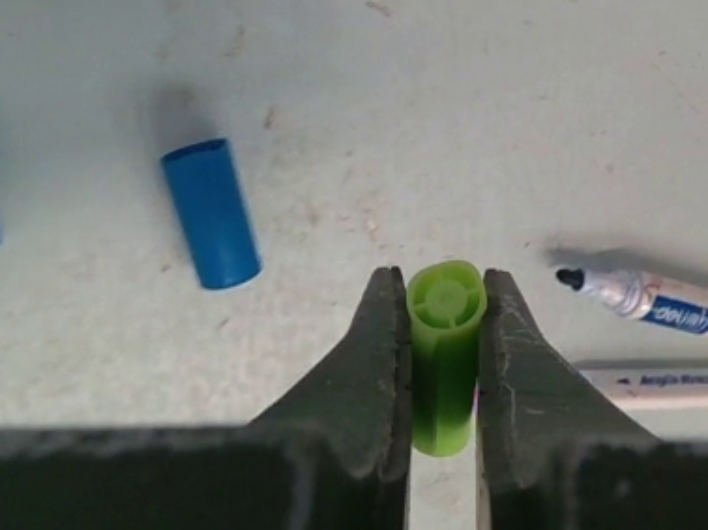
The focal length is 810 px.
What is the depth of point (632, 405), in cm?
24.7
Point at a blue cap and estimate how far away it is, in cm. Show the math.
Location: (201, 171)
Edge pixels: (192, 145), (234, 284)
Size in the image = sqrt((234 - 192)**2 + (284 - 145)**2) = 145 px
Actual size ~ 3.2 cm
Depth = focal length * actual size / size in the image = 810 * 3.2 / 145 = 17.9 cm
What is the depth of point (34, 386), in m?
0.18
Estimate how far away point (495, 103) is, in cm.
21.6
